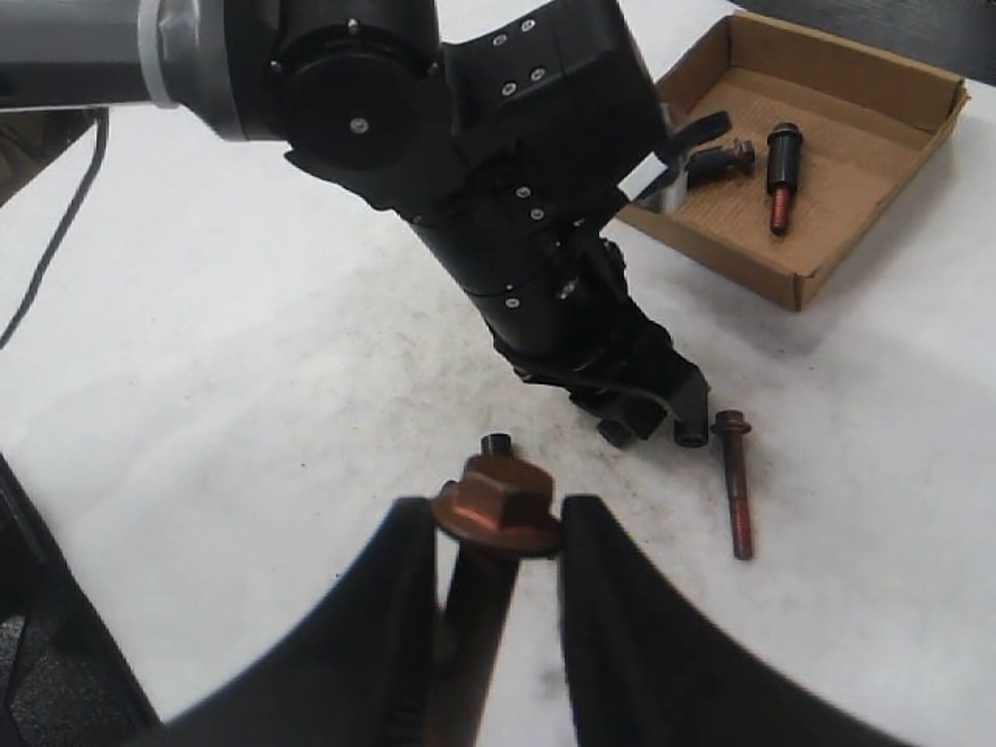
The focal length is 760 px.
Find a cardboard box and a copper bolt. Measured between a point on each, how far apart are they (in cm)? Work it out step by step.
Cardboard box: pixel (873, 80), depth ~ 46.2 cm
Copper bolt: pixel (495, 501), depth ~ 11.0 cm
Gap across the image ~ 28.8 cm
Depth gap = 46.2 - 11.0 = 35.2 cm
Distance = sqrt(gap across the image**2 + depth gap**2) = sqrt(28.8**2 + 35.2**2) = 45.5 cm
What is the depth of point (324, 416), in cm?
50.6
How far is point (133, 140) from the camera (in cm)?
73.0
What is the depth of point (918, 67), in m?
0.43
